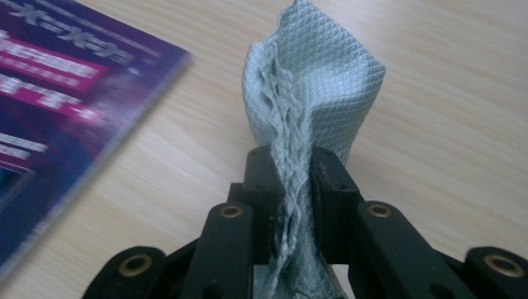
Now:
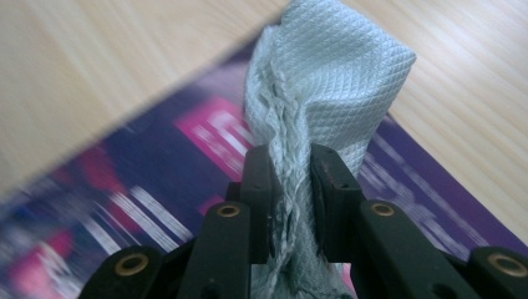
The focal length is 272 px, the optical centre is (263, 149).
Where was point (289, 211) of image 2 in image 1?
moved
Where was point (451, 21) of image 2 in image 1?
out of view
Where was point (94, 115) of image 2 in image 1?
out of view
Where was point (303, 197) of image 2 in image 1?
moved
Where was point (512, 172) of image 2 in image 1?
[178, 27]
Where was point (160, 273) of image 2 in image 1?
on the gripper
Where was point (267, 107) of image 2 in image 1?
moved
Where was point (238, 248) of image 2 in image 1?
on the gripper
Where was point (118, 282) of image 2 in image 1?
on the gripper
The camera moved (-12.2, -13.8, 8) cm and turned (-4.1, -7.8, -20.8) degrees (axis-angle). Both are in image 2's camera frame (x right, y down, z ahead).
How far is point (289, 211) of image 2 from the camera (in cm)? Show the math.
In image 1: it moved, so can't triangulate
Depth by eye: about 8.1 cm
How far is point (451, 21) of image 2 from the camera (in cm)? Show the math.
In image 1: out of view, so can't triangulate
Depth by eye: about 16.7 cm
